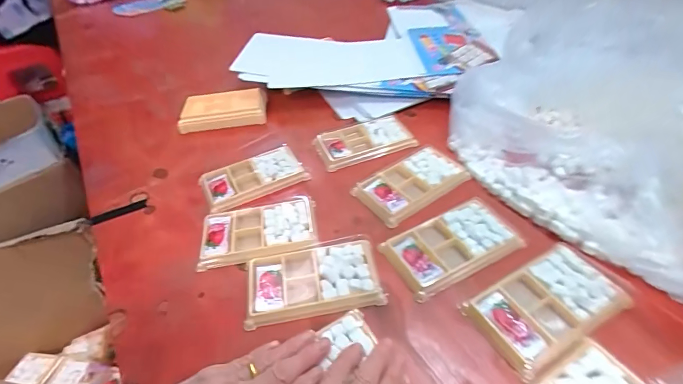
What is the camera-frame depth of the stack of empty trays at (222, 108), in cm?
63.7
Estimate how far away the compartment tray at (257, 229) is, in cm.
43.7
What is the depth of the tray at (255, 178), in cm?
50.8
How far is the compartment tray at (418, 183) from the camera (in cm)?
47.5
